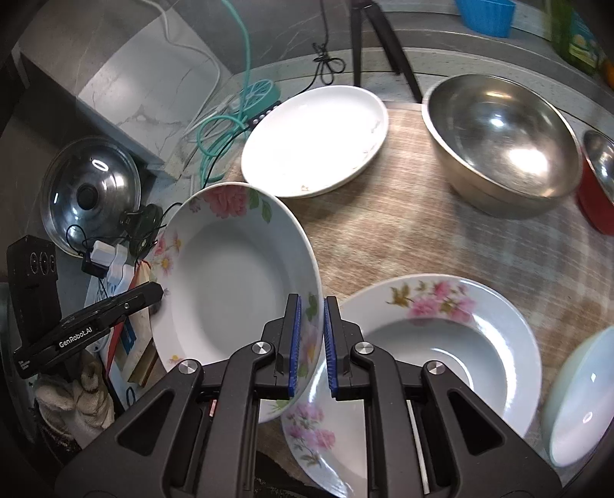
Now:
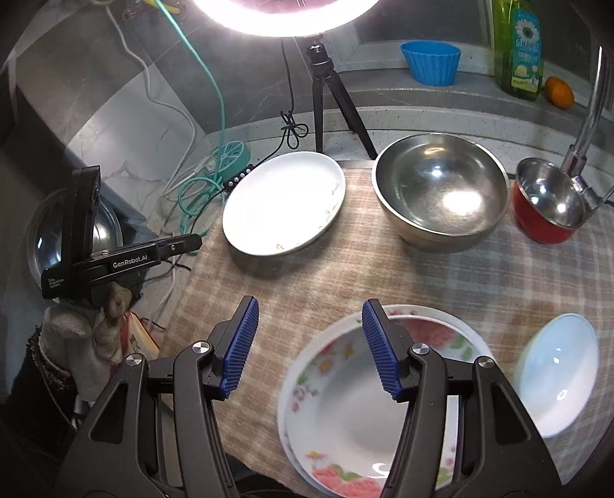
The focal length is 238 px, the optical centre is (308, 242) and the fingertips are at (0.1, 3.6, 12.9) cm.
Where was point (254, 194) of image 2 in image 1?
[280, 129]
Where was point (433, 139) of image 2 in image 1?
[493, 82]
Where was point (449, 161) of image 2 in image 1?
[510, 111]
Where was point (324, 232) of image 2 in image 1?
[359, 174]
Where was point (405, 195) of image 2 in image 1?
[461, 140]
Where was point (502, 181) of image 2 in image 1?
[571, 145]
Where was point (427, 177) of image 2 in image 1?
[485, 125]
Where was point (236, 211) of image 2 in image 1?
[257, 147]
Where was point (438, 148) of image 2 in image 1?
[499, 93]
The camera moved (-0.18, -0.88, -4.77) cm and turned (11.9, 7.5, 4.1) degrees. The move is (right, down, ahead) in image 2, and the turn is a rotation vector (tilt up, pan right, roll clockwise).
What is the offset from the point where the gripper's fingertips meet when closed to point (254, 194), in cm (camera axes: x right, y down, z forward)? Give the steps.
Match in image 1: (280, 129)
Lens distortion: small
Corrected for the turn = (280, 129) rotated by (-11.9, -7.5, -4.1) degrees = (245, 186)
Parallax in x = 245 - 254 = -9 px, too small to triangulate
Depth by eye ≈ 35.0 cm
Right of the camera ≈ -8.3 cm
Down from the camera ≈ -7.4 cm
Offset = (right, down, depth) - fingertips = (-8.3, -7.4, 35.0) - (0.1, 3.6, 12.9) = (-8.4, -11.0, 22.1) cm
If I closed now, would that point be between the fingertips? no
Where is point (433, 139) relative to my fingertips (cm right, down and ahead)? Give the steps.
Match in image 1: (493, 82)
Lens distortion: too large to triangulate
Depth by eye ≈ 22.6 cm
Right of the camera ≈ 14.2 cm
Down from the camera ≈ -11.8 cm
Offset = (right, down, depth) - fingertips = (14.2, -11.8, 22.6) - (0.1, 3.6, 12.9) = (14.1, -15.4, 9.7) cm
If I closed now, would that point be between the fingertips? no
